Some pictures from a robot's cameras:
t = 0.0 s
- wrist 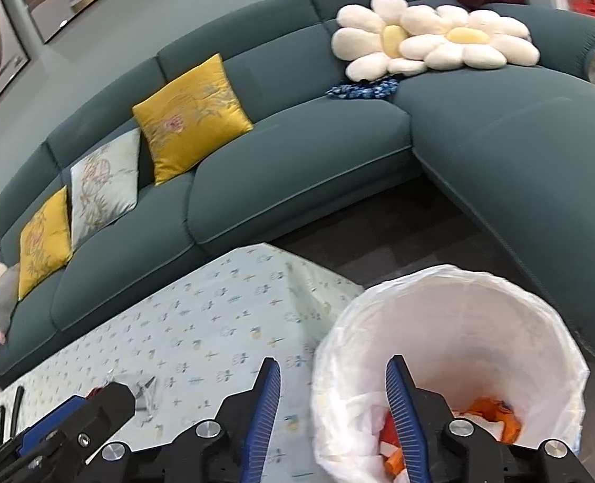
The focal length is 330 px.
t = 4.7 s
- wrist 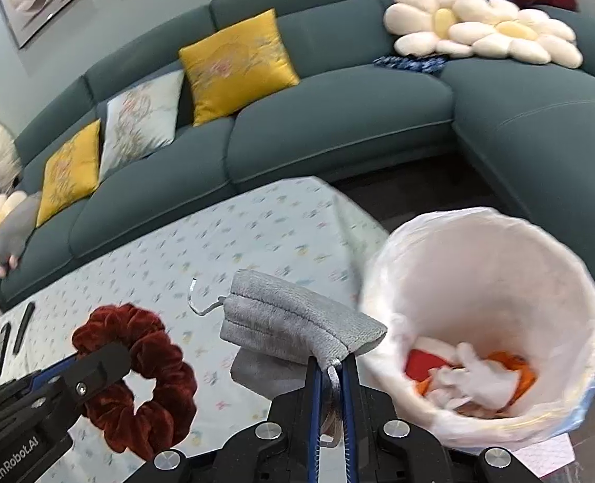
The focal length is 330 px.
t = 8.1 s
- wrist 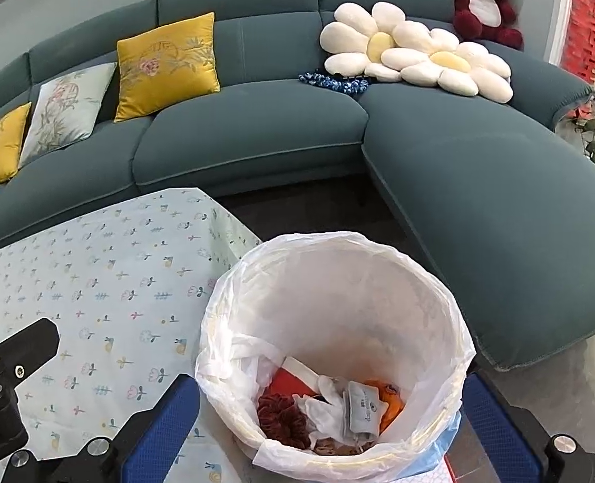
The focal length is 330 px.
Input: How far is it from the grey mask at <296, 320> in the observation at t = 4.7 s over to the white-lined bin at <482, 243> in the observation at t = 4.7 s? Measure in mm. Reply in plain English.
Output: Approximately 321 mm.
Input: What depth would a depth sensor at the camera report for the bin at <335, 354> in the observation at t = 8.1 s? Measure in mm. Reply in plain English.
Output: That's 464 mm.
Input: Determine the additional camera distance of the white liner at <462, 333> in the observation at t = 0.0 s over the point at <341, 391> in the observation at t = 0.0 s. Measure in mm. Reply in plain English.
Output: It's 77 mm deeper.
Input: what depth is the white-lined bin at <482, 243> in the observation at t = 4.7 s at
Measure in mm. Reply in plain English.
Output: Roughly 353 mm.
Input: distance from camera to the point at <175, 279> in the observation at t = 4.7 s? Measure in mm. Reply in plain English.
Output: 489 mm or so.
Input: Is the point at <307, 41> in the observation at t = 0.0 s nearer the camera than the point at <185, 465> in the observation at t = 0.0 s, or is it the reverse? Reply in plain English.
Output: The nearer one is the point at <185, 465> in the observation at t = 0.0 s.
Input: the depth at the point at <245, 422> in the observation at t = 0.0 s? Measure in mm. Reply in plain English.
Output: Estimated at 83 mm.
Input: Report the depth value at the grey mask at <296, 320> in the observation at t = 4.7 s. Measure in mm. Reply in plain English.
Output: About 126 mm.
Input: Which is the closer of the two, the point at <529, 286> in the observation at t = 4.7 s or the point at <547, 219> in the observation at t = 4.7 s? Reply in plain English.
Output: Closer: the point at <529, 286> in the observation at t = 4.7 s
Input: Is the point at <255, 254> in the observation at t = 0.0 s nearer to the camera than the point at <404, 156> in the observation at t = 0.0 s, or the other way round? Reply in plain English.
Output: The point at <255, 254> in the observation at t = 0.0 s is nearer the lens.
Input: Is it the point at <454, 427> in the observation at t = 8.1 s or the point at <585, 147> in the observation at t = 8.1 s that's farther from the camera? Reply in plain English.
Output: Looks like the point at <585, 147> in the observation at t = 8.1 s.
